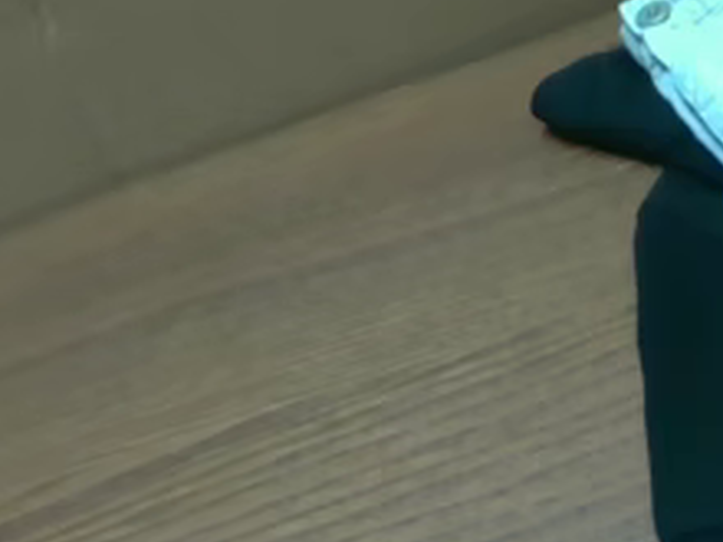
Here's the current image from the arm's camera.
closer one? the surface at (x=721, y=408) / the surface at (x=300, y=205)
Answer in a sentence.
Comparing the surface at (x=721, y=408) with the surface at (x=300, y=205), the nearer to the camera is the surface at (x=721, y=408).
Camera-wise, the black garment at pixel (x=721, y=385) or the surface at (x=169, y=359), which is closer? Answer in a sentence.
Measured from the camera, the closer of the black garment at pixel (x=721, y=385) and the surface at (x=169, y=359) is the black garment at pixel (x=721, y=385).
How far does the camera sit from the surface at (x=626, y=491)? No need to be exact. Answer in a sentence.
The range from the camera to the surface at (x=626, y=491) is 34 cm.
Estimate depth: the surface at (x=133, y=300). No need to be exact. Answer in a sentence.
The camera sees the surface at (x=133, y=300) at a depth of 53 cm.
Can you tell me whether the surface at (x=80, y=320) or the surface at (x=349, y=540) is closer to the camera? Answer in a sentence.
The nearer to the camera, of the surface at (x=80, y=320) and the surface at (x=349, y=540), is the surface at (x=349, y=540).
